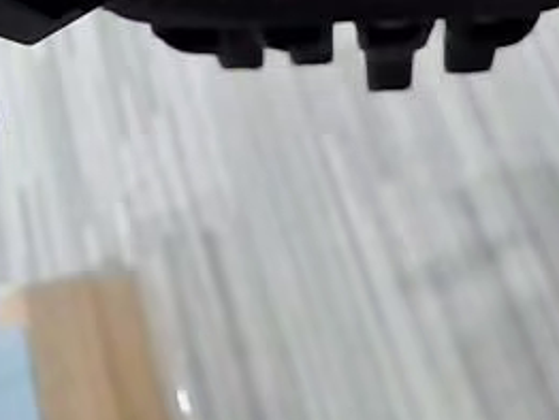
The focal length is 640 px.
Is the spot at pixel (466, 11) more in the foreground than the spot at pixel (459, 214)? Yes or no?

Yes

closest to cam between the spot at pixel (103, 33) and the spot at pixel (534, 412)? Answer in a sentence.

Between the spot at pixel (103, 33) and the spot at pixel (534, 412), the one closer to the camera is the spot at pixel (534, 412).

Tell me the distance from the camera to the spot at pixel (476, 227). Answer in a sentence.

Looking through the camera, the spot at pixel (476, 227) is about 69.9 cm away.

